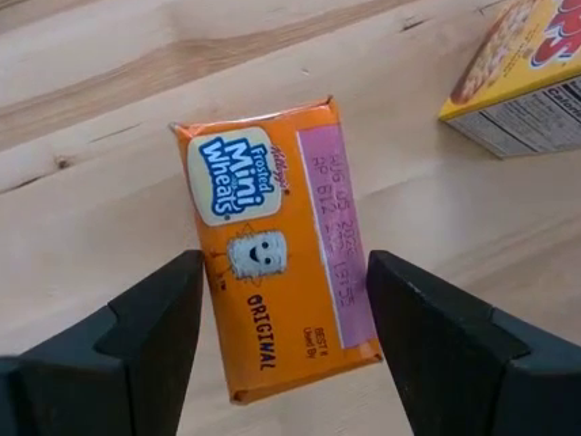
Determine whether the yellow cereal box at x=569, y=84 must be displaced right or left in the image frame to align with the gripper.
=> Left
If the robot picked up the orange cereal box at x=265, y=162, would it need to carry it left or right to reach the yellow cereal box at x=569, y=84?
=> Right
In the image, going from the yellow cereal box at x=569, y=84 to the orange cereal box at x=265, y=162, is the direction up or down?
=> Down
